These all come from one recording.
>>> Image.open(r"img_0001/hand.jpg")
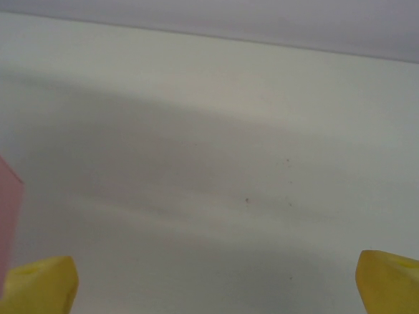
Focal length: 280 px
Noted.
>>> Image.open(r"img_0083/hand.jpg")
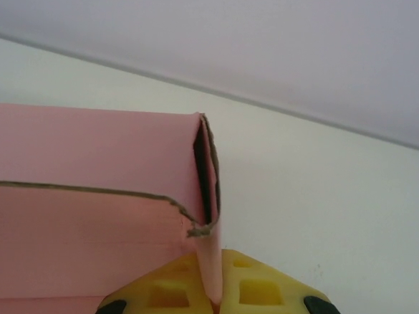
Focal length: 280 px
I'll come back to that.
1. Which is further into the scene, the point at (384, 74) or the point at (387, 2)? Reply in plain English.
Of the pair the point at (384, 74) and the point at (387, 2), the one farther out is the point at (384, 74).
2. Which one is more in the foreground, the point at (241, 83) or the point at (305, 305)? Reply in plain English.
Measured from the camera, the closer of the point at (241, 83) and the point at (305, 305) is the point at (305, 305).
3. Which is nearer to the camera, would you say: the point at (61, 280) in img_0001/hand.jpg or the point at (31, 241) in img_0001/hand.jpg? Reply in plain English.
Checking the point at (61, 280) in img_0001/hand.jpg against the point at (31, 241) in img_0001/hand.jpg, the one with less depth is the point at (61, 280) in img_0001/hand.jpg.
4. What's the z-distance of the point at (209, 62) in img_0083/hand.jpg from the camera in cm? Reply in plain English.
The point at (209, 62) in img_0083/hand.jpg appears at a camera distance of 46.2 cm.
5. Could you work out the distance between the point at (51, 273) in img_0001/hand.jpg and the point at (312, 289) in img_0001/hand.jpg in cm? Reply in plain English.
The distance separating the point at (51, 273) in img_0001/hand.jpg and the point at (312, 289) in img_0001/hand.jpg is roughly 21.3 cm.
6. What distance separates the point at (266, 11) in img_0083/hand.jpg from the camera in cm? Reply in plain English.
The scene depth at the point at (266, 11) in img_0083/hand.jpg is 39.3 cm.
